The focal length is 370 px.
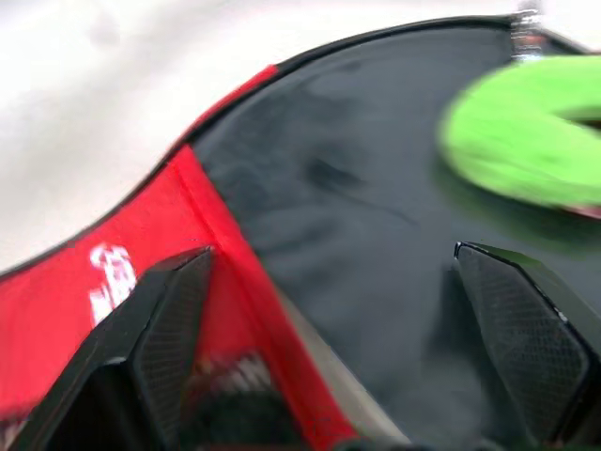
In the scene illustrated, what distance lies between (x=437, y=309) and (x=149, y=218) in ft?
0.30

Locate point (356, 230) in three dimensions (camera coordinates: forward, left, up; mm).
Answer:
(111, -18, -2)

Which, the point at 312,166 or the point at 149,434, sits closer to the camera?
the point at 149,434

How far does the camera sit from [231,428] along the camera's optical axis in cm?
8.5

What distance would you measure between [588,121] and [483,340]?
7.3cm

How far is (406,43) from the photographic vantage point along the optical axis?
0.15 metres

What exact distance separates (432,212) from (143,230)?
9.0 cm

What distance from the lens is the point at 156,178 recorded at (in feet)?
0.42

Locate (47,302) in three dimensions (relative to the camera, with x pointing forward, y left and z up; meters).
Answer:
(0.111, 0.075, -0.023)

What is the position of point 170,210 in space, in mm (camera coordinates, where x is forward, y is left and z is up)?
(120, 40, 5)

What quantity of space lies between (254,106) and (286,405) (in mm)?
106

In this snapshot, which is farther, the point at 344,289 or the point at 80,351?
the point at 344,289

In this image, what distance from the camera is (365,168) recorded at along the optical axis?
0.12m

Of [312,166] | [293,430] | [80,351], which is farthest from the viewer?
[312,166]

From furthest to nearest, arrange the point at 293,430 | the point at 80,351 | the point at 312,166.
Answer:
the point at 312,166 → the point at 293,430 → the point at 80,351

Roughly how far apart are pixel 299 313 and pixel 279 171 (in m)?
0.05

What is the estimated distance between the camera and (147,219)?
11.9cm

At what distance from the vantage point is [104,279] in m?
0.11

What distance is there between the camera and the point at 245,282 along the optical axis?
103 mm

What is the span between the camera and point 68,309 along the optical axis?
108 mm

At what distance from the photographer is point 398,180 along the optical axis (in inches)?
4.62

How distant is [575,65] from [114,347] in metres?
0.14

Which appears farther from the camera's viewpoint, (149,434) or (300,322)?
(300,322)
